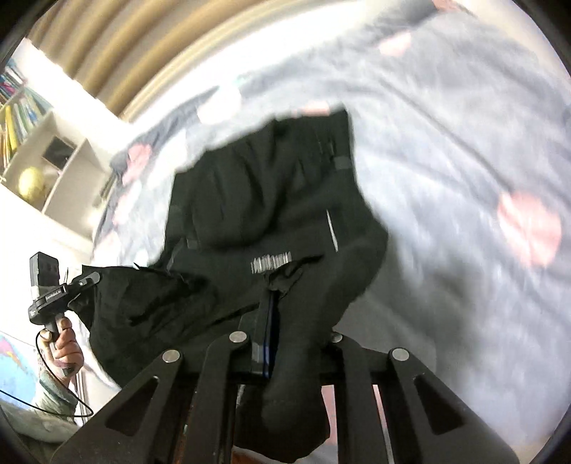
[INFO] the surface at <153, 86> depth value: 0.672 metres
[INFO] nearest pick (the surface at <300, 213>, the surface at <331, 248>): the surface at <331, 248>
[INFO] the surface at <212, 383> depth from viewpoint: 0.055 metres
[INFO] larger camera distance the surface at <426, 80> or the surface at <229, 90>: the surface at <229, 90>
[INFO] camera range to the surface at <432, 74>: 0.290 metres
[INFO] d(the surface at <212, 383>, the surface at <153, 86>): 1.080 metres
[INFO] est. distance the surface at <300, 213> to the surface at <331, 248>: 0.076 metres
